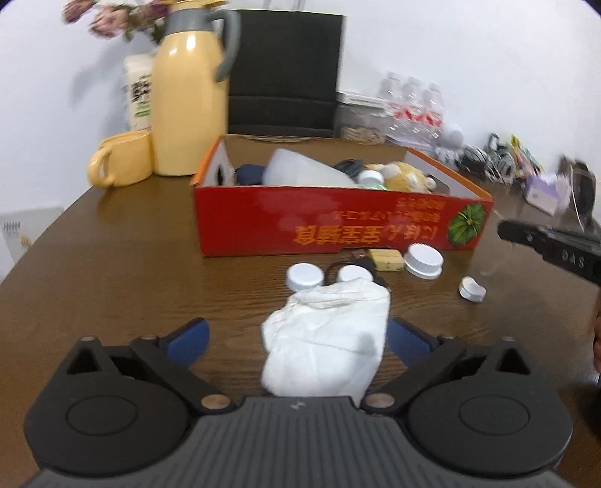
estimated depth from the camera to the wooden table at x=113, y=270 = 22 cm
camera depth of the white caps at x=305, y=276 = 23 cm
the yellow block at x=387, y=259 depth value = 25 cm
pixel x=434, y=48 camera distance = 55 cm
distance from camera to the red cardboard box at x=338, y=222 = 25 cm
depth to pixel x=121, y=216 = 31 cm
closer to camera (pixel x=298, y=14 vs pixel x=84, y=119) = pixel x=298, y=14
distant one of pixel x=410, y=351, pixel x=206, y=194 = pixel x=206, y=194
